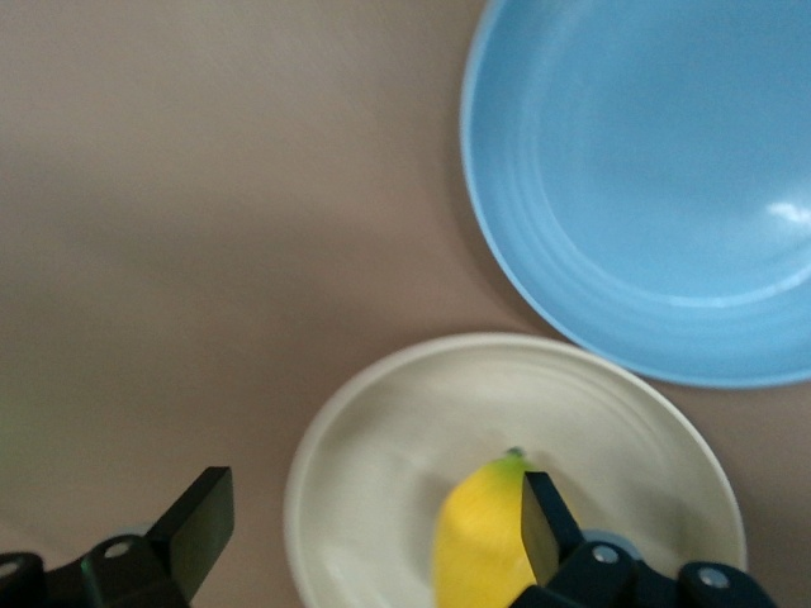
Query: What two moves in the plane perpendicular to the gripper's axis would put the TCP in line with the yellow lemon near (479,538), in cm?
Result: 3.7 cm to the right; 2.7 cm down.
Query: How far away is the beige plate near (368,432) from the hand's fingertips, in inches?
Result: Approximately 2.7 in.
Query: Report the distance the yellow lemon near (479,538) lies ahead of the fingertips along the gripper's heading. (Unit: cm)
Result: Approximately 1.9 cm.
